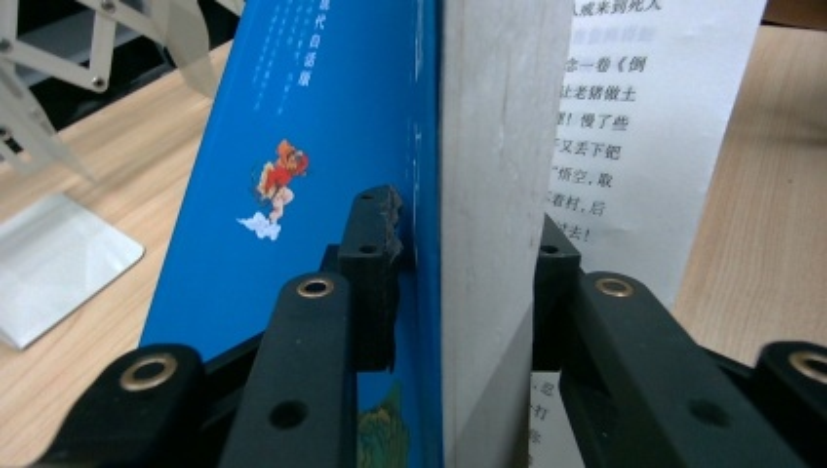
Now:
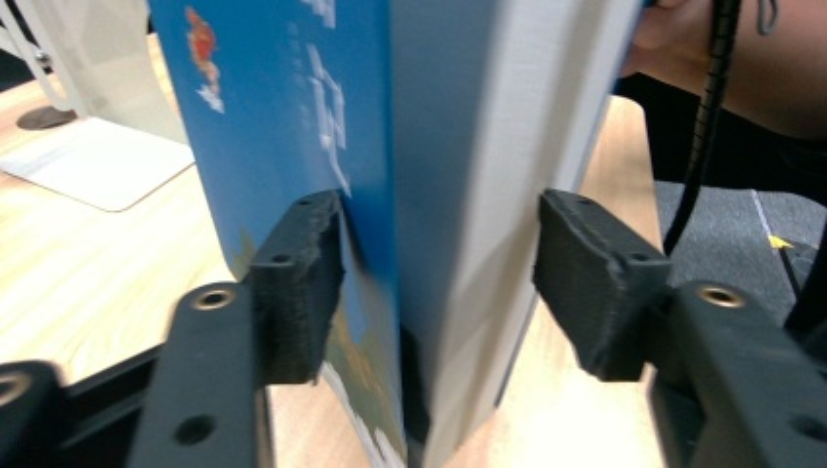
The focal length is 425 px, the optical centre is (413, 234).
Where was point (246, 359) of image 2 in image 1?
on the gripper
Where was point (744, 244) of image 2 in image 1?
out of view
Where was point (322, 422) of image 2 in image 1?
hidden
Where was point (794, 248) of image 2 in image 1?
out of view
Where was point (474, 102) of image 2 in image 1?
moved
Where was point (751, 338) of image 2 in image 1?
on the gripper
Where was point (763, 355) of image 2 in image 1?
on the gripper
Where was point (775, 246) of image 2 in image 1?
out of view
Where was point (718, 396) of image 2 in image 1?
on the gripper
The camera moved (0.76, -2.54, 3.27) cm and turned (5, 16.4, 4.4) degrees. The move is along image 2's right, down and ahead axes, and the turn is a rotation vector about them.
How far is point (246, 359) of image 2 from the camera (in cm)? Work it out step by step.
Same point in image 1: it moves with the camera, so can't triangulate
Estimated depth: about 5.8 cm
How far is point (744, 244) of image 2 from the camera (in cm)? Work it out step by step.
Same point in image 1: out of view, so can't triangulate
Estimated depth: about 132.5 cm
